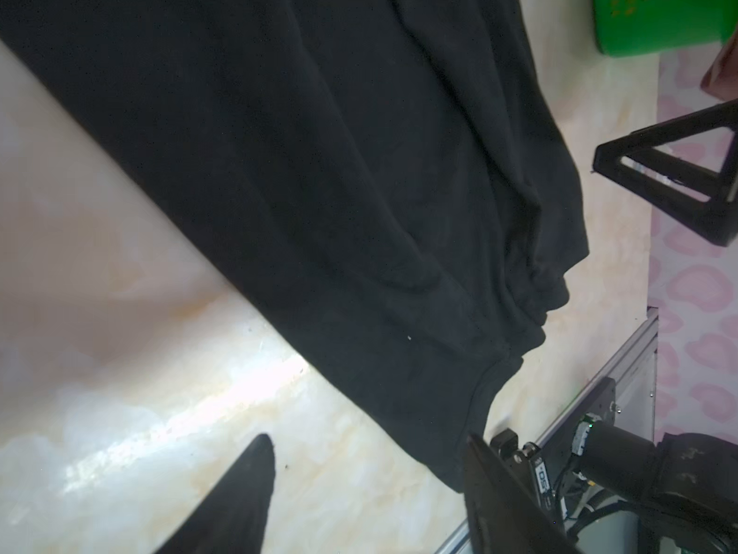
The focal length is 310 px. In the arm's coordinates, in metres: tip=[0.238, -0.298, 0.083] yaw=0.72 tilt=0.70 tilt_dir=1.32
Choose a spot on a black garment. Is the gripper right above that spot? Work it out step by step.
Black garment: pixel (335, 131)
Where the gripper would land: (275, 368)
Offset right in the picture: about 0.028 m
Offset up in the picture: about 0.109 m
Picture right, in the arm's axes = (cos(yaw), sin(yaw)) = (cos(0.72), sin(0.72)) = (0.752, 0.659)
Picture up, in the arm's axes = (-sin(yaw), cos(yaw)) = (-0.659, 0.752)
Move = offset right * picture right + offset up * picture up = 0.028 * (0.752, 0.659) + 0.109 * (-0.659, 0.752) = (-0.051, 0.100) m
Goal = tip + move = (0.238, -0.298) + (-0.051, 0.100) = (0.187, -0.198) m
Length of the move = sqrt((-0.051)^2 + 0.100^2) = 0.112 m
Lined up (within 0.02 m)? 0.112 >= 0.02, so no
